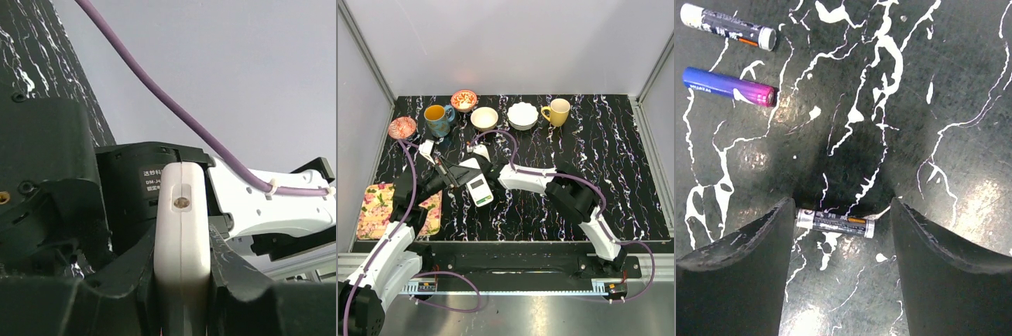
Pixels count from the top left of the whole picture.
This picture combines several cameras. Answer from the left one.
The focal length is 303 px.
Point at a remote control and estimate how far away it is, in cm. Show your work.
Pixel: (182, 247)
Opposite edges: (153, 266), (210, 266)
Apparent span = 210 - 153 = 57 px
Physical span ≈ 1.6 cm
Depth = focal length · physical span / apparent span = 303 · 1.6 / 57 = 8.5 cm
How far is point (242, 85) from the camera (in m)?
0.794
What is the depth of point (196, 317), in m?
0.093
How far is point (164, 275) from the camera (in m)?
0.085
